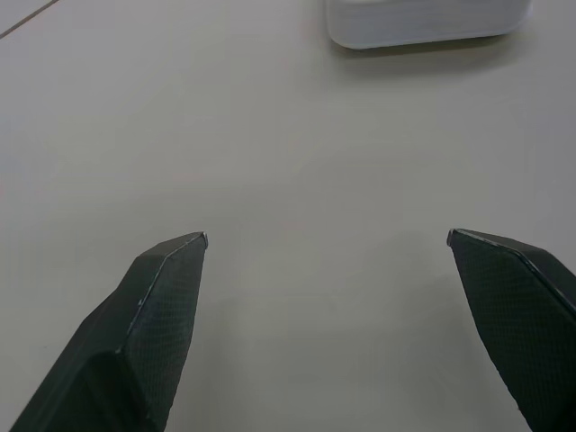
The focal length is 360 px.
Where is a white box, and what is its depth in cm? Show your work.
Location: (427, 22)
Endpoints: (327, 25), (518, 25)
Size in the image = 518 - 327 = 191 px
Actual size: about 7.7 cm
Depth = focal length * actual size / size in the image = 360 * 7.7 / 191 = 14.5 cm
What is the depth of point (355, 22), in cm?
14.3
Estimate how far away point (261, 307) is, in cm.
10.7
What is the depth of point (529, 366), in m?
0.068
